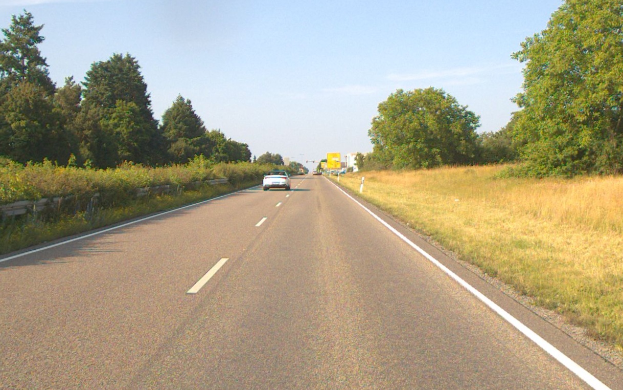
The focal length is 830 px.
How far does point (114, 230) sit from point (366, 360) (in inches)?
588

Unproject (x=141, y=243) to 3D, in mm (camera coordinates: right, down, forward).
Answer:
(-3485, 937, 17085)

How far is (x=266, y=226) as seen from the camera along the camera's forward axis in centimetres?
2208

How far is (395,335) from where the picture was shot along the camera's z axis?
25.4 feet

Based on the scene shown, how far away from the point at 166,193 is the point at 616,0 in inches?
1091

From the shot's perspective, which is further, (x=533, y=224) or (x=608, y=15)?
(x=608, y=15)

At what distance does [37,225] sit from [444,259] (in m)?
8.46

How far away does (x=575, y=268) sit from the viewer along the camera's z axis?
12.6 m

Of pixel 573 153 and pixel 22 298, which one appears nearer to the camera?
pixel 22 298

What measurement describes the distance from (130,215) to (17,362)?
62.4 ft

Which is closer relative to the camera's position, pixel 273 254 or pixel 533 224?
pixel 273 254

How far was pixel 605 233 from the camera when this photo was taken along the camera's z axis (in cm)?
1898

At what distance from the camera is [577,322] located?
8.62 meters

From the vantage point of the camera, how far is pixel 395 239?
60.2 feet

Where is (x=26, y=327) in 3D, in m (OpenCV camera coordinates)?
(-2.73, 1.21, 8.05)

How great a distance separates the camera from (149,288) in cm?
1073

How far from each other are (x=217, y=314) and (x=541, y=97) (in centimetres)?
4362

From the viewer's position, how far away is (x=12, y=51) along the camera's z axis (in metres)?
80.0

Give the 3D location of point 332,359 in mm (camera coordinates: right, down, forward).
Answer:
(177, 1269, 6732)

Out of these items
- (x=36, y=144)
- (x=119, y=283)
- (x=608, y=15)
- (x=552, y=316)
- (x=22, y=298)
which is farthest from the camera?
(x=36, y=144)

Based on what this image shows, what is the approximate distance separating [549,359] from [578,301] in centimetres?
350

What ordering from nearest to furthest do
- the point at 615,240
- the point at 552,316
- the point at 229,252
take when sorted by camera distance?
the point at 552,316
the point at 229,252
the point at 615,240

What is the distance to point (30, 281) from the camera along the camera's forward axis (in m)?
11.3
